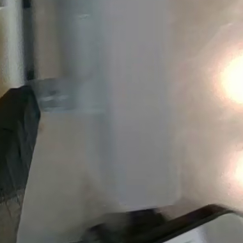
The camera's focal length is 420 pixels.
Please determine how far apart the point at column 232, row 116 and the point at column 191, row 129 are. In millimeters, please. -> I get 100 millimeters.
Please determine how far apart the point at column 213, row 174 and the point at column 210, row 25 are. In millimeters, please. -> I get 326 millimeters.
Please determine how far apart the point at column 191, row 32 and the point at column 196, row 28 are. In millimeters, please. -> I get 16 millimeters.
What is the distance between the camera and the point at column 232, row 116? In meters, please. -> About 0.907 meters.
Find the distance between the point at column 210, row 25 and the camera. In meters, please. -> Close to 0.886 meters.
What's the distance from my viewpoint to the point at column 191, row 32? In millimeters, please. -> I'd say 878 millimeters.
